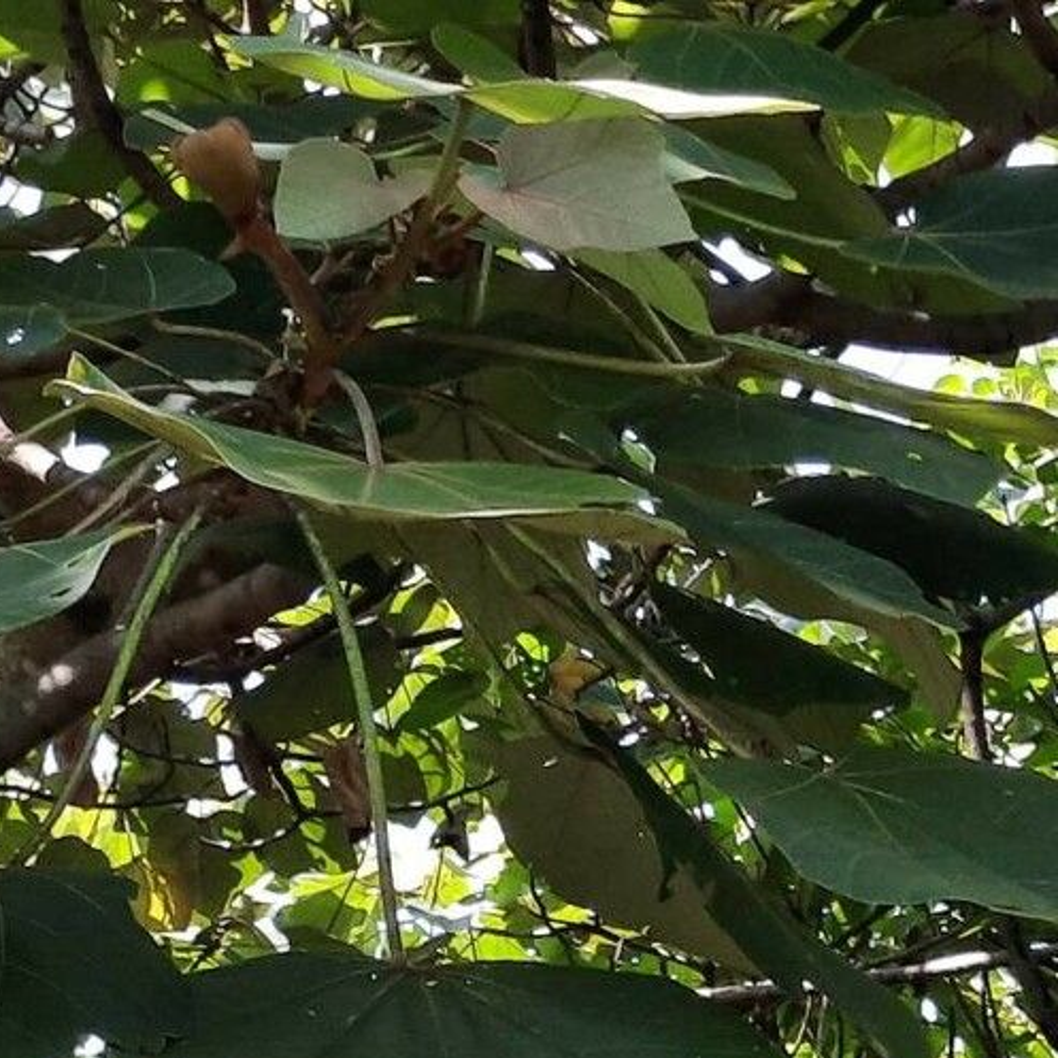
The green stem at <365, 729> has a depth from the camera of 975 millimetres.
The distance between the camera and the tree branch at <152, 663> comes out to 1382 millimetres.
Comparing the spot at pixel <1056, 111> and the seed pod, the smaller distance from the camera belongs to the seed pod.
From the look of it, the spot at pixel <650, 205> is 890 millimetres from the camera.
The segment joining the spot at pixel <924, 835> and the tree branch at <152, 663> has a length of 524 millimetres.
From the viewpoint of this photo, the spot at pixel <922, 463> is 1042 millimetres away.
